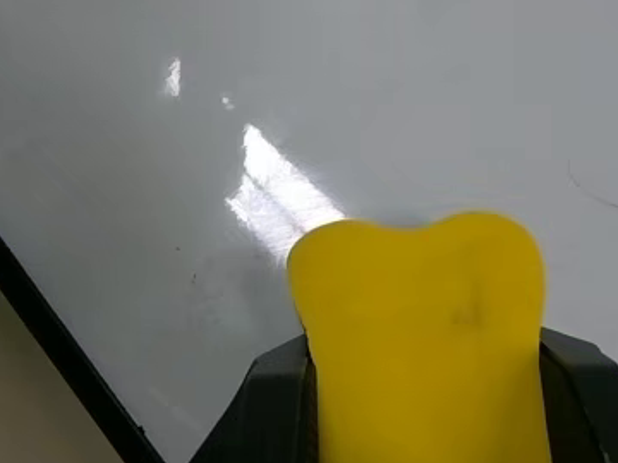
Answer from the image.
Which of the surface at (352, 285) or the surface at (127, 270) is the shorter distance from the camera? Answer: The surface at (352, 285)
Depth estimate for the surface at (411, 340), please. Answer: 8.6cm
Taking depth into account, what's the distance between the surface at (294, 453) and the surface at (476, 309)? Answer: 3.3cm
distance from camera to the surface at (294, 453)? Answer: 6.8cm
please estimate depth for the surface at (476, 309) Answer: 8.8cm
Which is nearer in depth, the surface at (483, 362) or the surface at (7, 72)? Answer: The surface at (483, 362)
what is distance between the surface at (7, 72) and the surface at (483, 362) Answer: 9.6cm
